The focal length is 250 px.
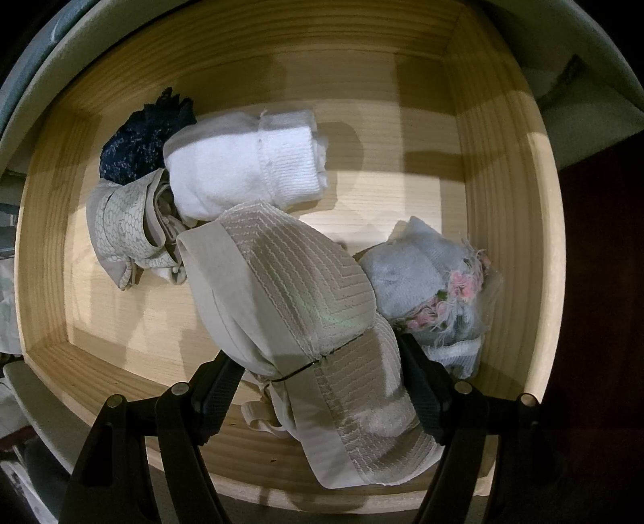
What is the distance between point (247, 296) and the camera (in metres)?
0.075

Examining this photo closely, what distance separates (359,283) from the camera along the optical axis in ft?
0.310

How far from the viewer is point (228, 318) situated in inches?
2.88

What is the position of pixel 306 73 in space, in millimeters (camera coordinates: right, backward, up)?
(-9, -126, 132)

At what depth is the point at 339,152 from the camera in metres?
0.127

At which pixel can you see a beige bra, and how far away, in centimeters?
(290, 306), 7.9 centimeters

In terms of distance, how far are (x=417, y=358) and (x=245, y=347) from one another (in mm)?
64

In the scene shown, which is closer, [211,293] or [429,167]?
[211,293]

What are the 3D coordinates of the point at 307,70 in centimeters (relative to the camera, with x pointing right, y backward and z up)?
(-0.8, -12.5, 13.4)

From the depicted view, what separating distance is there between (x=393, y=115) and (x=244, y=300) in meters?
0.134

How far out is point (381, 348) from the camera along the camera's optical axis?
0.091 meters

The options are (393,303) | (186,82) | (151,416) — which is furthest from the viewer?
(186,82)

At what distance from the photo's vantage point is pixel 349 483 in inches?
2.75

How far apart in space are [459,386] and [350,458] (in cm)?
4.6

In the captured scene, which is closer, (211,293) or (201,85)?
(211,293)

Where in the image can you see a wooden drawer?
(507,194)

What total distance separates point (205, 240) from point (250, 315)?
0.030m

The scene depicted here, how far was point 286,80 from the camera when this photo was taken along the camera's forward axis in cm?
12.9

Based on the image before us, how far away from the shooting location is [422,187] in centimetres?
12.6
